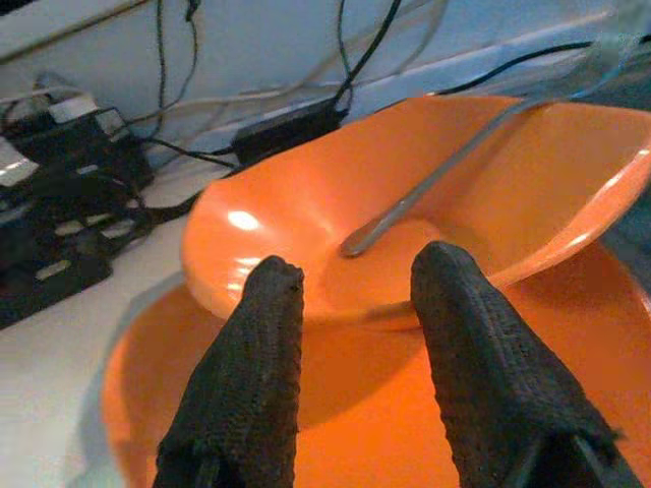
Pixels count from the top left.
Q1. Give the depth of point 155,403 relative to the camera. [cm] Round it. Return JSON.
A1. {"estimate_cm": 19}

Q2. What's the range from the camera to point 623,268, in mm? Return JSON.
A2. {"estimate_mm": 161}

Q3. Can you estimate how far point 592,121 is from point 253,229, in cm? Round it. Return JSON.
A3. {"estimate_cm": 17}

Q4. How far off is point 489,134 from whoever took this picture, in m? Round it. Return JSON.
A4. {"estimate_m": 0.22}

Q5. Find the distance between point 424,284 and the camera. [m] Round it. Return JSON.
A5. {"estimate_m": 0.10}

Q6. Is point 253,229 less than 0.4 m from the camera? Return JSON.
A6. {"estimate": true}

